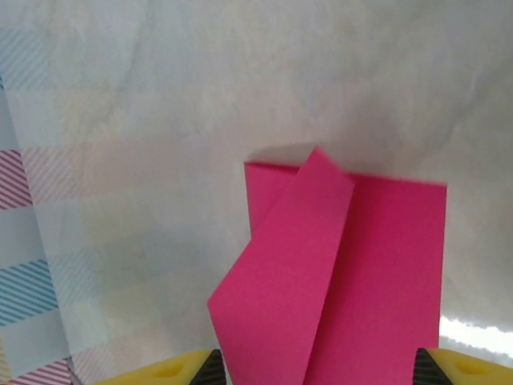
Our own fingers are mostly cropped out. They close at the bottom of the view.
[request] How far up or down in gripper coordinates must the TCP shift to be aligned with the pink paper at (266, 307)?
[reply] Down: 37 millimetres.
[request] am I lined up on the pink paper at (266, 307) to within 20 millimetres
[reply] No.
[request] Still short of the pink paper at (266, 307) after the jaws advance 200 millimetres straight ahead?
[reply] No.
